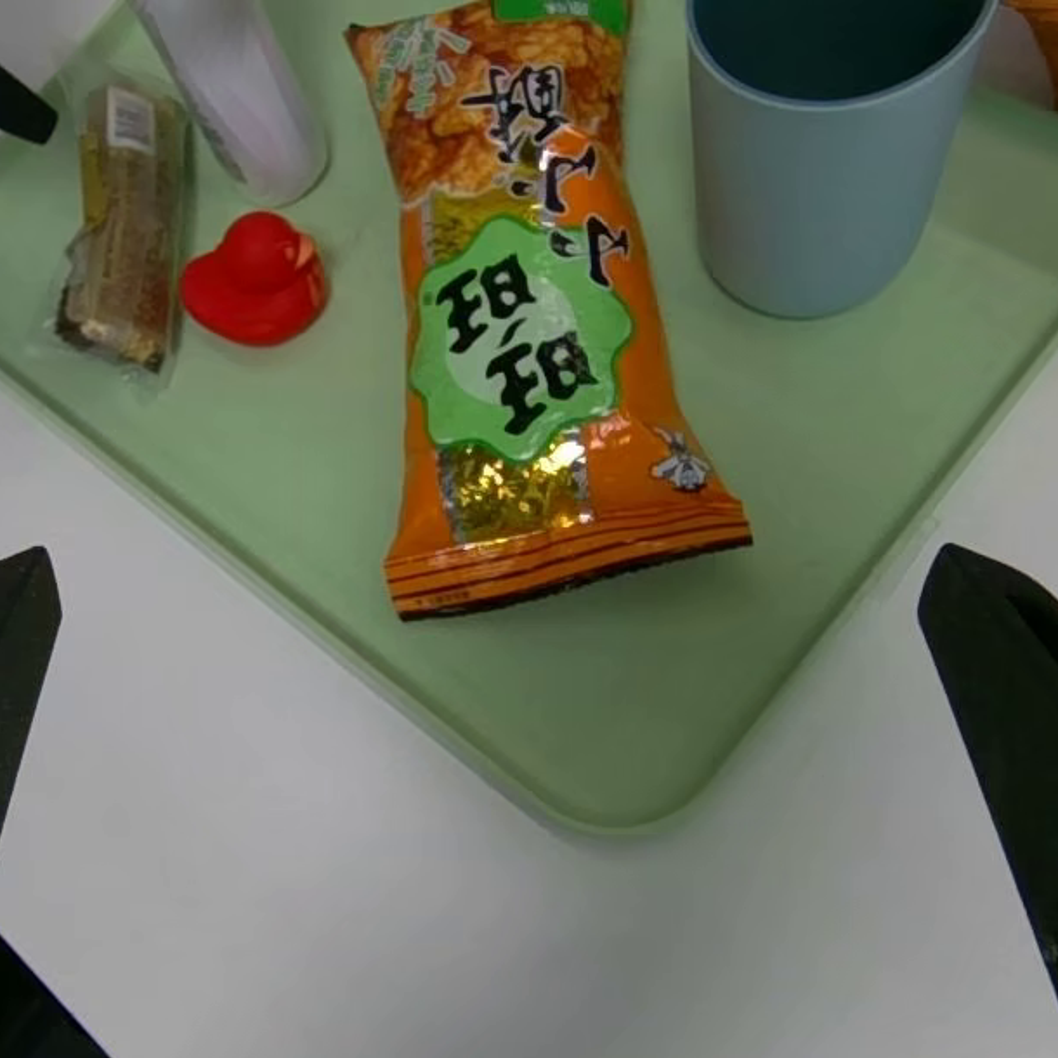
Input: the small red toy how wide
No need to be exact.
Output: 5 centimeters
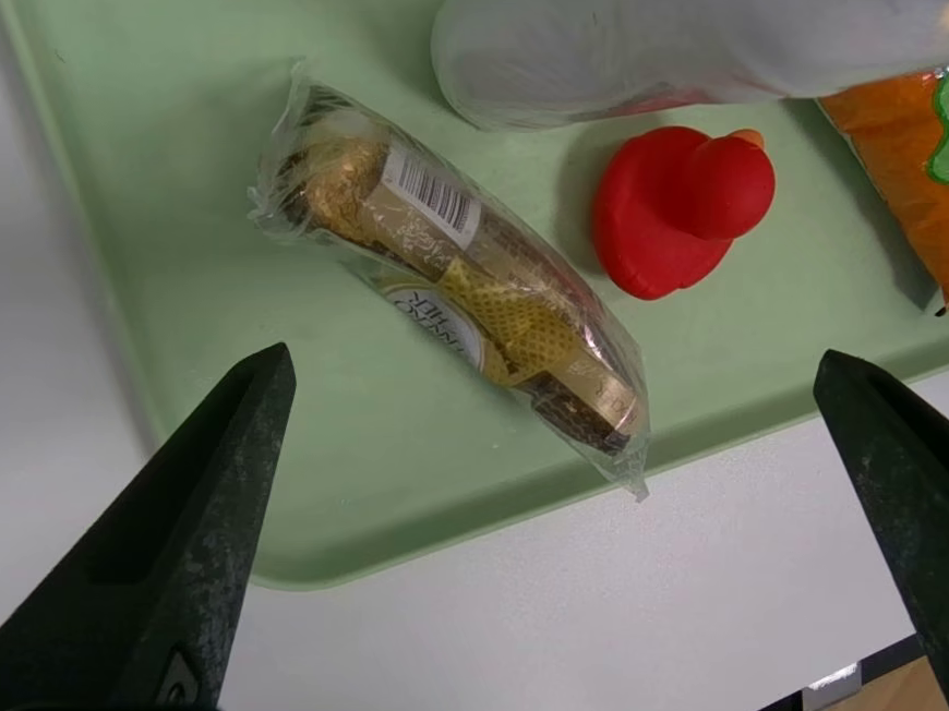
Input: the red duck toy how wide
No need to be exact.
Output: 5 centimeters
